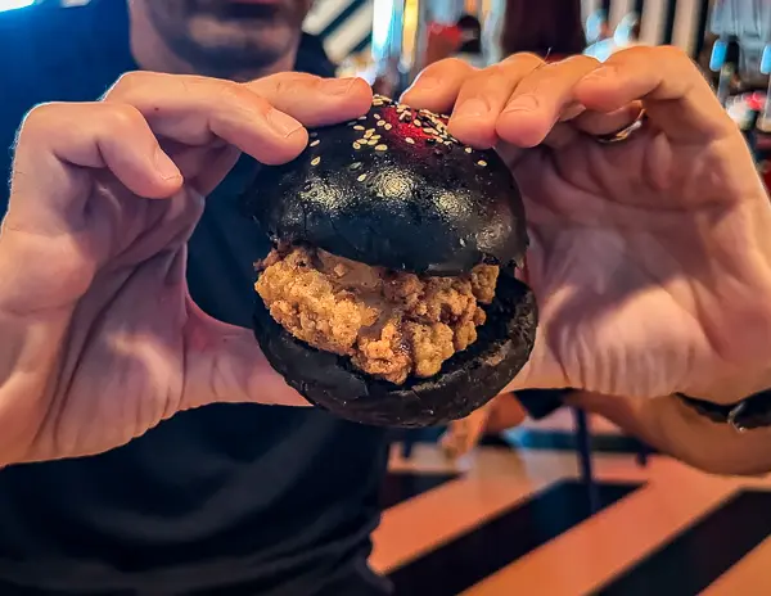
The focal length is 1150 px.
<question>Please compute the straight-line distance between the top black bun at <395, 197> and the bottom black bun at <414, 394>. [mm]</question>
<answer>~62 millimeters</answer>
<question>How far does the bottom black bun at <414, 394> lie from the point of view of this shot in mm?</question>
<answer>~360 millimeters</answer>
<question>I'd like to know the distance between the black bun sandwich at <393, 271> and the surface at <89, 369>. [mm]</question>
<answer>~118 millimeters</answer>
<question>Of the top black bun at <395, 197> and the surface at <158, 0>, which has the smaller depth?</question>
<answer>the top black bun at <395, 197></answer>
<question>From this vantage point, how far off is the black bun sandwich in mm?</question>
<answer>~370 millimeters</answer>
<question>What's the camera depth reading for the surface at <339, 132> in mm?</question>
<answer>~365 millimeters</answer>
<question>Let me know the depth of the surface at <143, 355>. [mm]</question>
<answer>~408 millimeters</answer>
